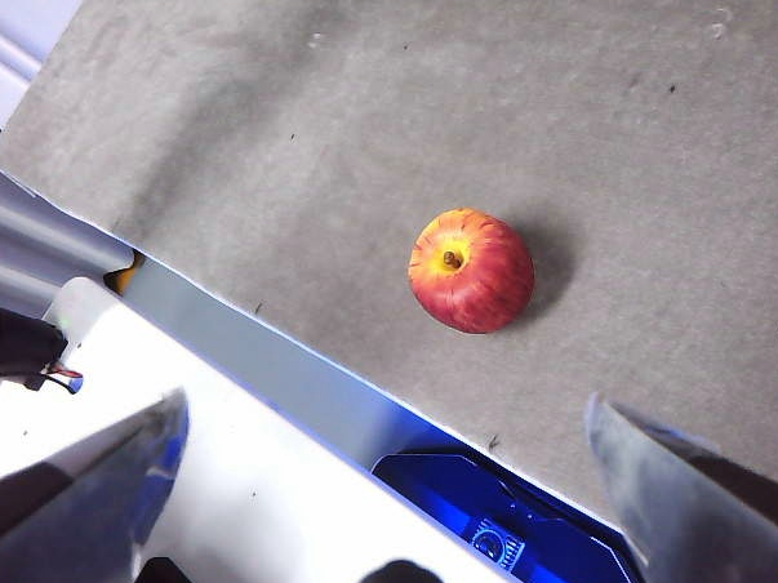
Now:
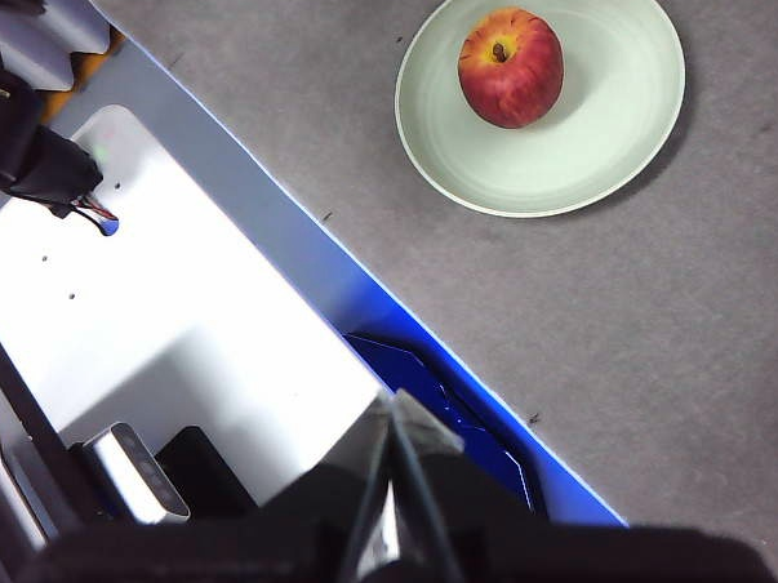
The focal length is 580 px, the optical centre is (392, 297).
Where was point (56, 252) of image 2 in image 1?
[33, 423]
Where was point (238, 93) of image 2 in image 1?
[169, 230]
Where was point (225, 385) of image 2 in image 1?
[188, 505]
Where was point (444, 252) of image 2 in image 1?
[368, 303]
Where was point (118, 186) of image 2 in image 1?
[79, 346]
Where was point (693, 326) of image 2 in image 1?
[625, 291]
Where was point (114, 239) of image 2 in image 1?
[80, 395]
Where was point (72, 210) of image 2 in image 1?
[45, 379]
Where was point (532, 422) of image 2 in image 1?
[492, 447]
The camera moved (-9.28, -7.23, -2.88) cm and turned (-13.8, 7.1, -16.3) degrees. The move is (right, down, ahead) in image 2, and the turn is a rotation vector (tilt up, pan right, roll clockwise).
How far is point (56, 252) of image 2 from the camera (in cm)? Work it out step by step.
In image 1: (33, 423)
Lens distortion: small
Corrected for the turn = (33, 423) rotated by (13.8, -7.1, 16.3) degrees = (-77, 163)
Shift in x = -77 − 56 = -133 px
Pixels from centre = -77 − 392 = -469 px
Depth = (focal length × move right − pixels from centre × move ahead) / shift = (580 × (-9.28) − (-469) × (-2.88)) / (-133) = (-5382.4 − 1350.72) / (-133) = -6733.12 / (-133) = 50.6 cm
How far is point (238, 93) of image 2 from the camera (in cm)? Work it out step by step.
In image 1: (169, 230)
Lens distortion: small
Corrected for the turn = (169, 230) rotated by (13.8, -7.1, 16.3) degrees = (115, -7)
Shift in x = 115 − 238 = -123 px
Pixels from centre = 115 − 392 = -277 px
Depth = (focal length × move right − pixels from centre × move ahead) / shift = (580 × (-9.28) − (-277) × (-2.88)) / (-123) = (-5382.4 − 797.76) / (-123) = -6180.16 / (-123) = 50.2 cm
